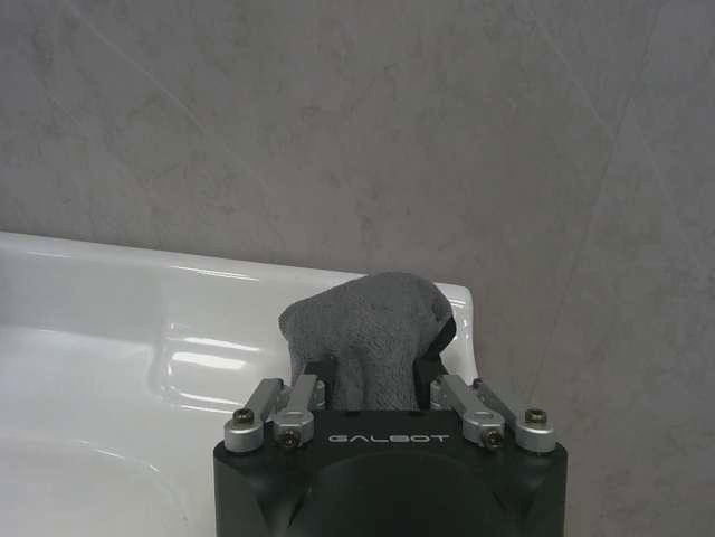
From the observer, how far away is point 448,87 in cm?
27.1

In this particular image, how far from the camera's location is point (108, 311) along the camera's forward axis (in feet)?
1.039

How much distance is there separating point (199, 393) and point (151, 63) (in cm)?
21.5

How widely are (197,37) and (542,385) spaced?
1.191ft

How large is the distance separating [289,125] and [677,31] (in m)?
0.237

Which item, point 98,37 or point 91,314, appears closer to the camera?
point 98,37

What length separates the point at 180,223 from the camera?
31.8cm

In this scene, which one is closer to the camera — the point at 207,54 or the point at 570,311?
the point at 207,54

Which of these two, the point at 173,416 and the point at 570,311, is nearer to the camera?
the point at 173,416

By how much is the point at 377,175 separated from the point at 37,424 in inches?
10.38

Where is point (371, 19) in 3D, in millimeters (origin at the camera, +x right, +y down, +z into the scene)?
(12, -150, 257)

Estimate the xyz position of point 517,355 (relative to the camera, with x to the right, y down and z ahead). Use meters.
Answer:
(0.135, 0.068, 0.351)

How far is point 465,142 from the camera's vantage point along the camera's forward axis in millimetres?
284

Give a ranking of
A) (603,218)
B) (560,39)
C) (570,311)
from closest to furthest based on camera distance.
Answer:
1. (560,39)
2. (603,218)
3. (570,311)

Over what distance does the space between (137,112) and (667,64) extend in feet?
1.093

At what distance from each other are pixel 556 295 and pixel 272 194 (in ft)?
0.734

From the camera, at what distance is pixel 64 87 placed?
283mm

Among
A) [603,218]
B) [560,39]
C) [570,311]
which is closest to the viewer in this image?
[560,39]

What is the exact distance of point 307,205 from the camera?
308 millimetres

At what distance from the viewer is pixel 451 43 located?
0.854 feet

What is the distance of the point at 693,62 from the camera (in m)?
0.257

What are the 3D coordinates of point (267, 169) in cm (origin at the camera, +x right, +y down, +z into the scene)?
(-5.7, -7.0, 29.8)

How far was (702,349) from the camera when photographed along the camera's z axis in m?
0.338
